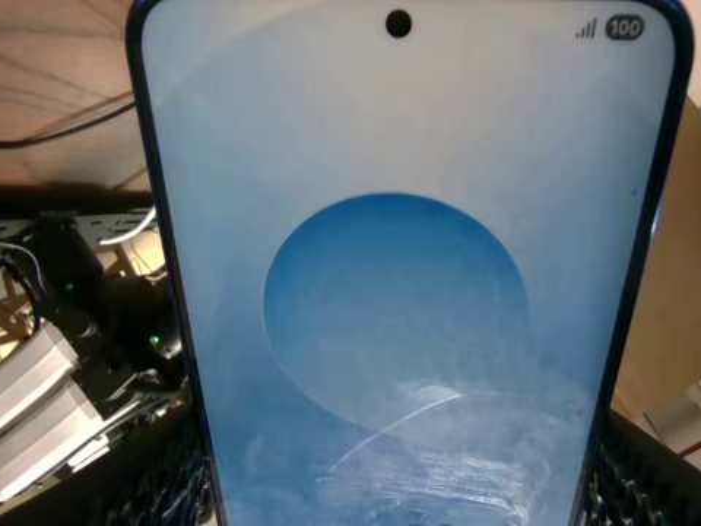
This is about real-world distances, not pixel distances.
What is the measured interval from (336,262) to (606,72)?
0.152ft

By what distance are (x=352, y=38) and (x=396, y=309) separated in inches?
1.58

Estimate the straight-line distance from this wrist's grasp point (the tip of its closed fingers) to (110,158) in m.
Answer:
0.513

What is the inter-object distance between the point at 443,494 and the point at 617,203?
0.205ft

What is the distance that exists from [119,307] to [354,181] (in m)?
0.473

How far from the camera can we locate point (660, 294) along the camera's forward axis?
0.804 m

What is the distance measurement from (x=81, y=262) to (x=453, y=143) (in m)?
0.516

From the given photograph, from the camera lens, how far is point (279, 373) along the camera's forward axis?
8.4cm

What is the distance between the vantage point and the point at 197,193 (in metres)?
0.074

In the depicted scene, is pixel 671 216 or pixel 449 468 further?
pixel 671 216

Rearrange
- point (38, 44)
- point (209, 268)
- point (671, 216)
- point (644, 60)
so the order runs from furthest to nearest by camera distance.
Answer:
point (671, 216), point (38, 44), point (209, 268), point (644, 60)

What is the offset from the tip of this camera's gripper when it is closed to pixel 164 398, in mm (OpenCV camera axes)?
(-187, 97, 383)

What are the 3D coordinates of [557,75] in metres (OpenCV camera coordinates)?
(0.027, -0.025, 0.060)

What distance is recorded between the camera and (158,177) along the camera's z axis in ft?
0.242

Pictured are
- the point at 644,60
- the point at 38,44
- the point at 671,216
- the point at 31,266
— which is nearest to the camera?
the point at 644,60

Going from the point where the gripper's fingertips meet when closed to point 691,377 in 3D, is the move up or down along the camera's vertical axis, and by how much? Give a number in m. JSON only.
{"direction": "down", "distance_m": 0.176}

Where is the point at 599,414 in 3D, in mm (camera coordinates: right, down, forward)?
(44, 27, 79)

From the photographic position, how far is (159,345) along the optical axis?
0.476 m

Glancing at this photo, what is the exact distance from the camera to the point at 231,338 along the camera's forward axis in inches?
3.26

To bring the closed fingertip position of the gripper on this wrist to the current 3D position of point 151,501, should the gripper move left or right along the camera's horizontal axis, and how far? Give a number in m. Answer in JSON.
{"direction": "left", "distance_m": 0.041}

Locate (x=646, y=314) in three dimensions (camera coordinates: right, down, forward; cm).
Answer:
(54.2, 9.5, 81.5)

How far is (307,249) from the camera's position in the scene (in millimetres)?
74

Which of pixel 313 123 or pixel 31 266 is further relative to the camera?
pixel 31 266

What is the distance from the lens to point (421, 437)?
0.086 meters

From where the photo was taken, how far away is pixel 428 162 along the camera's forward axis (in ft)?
0.219

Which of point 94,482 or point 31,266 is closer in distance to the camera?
point 94,482

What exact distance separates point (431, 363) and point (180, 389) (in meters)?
0.449
